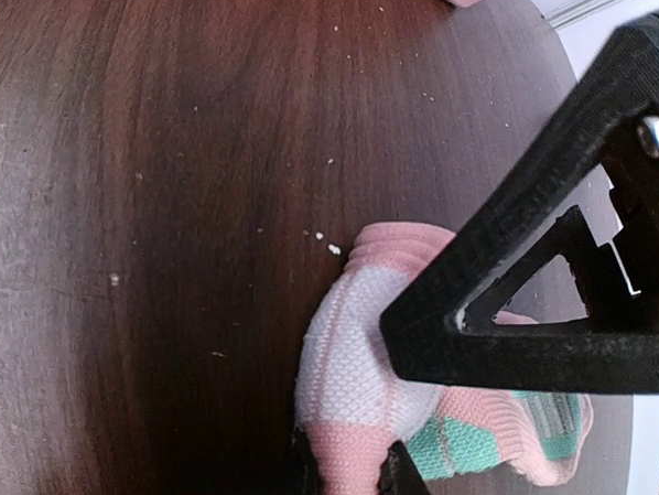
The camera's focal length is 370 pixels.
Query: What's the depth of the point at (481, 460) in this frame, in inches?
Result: 3.8 inches, roughly.
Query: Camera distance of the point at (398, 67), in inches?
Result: I'd estimate 6.7 inches.
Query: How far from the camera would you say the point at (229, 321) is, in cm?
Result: Depth: 10.0 centimeters.
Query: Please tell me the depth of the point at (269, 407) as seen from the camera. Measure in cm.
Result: It's 10.0 centimeters away.
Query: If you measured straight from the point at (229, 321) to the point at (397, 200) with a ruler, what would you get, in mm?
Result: Looks like 84 millimeters.
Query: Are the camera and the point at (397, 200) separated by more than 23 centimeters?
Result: nope
